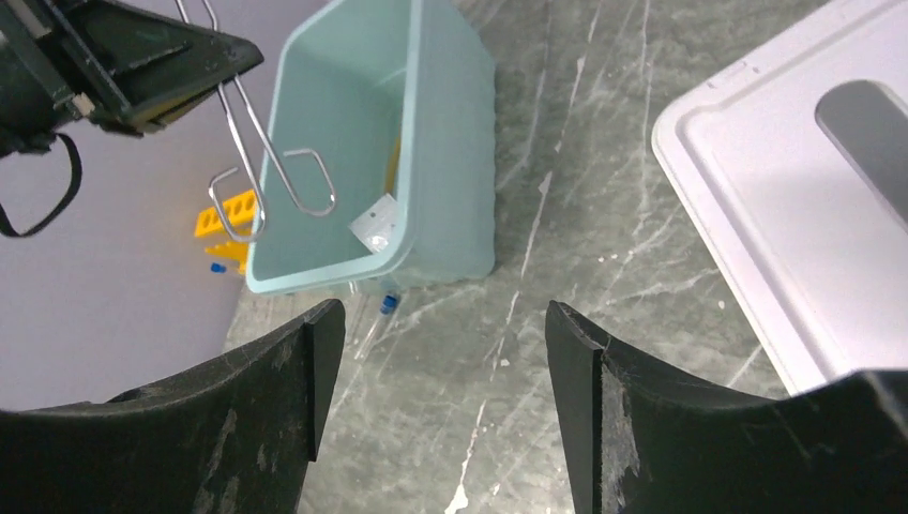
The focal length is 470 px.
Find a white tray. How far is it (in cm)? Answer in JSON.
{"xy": [799, 224], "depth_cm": 28.3}
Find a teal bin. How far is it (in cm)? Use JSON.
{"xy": [386, 69], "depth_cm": 53.2}
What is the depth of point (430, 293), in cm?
48.0
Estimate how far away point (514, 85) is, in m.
0.475
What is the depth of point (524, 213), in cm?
43.2
